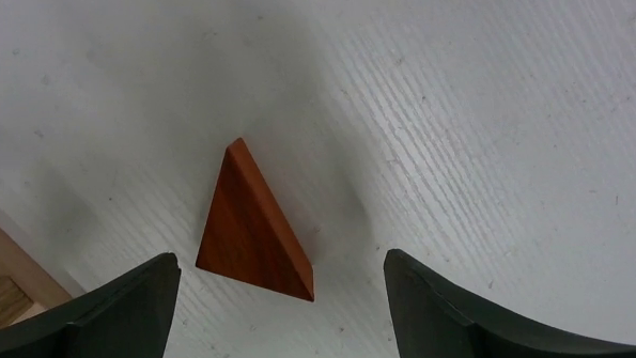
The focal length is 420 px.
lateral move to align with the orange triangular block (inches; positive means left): +0.4
